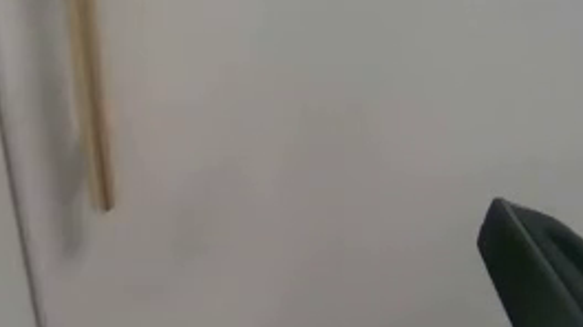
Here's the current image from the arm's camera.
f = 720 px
Could you work out the distance between point [403, 34] and point [120, 25] in inches? Tell me briefly. -> Straight line: 4.5 inches.
camera to point [277, 20] distance pls
(Unit: inches) Tell me briefly. -> About 11.4 inches.
Verify: point [376, 211] has smaller depth from the camera than point [120, 25]. Reply YES or NO. -> NO
Point [403, 34] is how far from the camera in inches? Tell me briefly. -> Maybe 12.2 inches.
Depth of point [138, 76] from the viewer in inches? Answer in a sentence. -> The camera is 11.3 inches from point [138, 76].
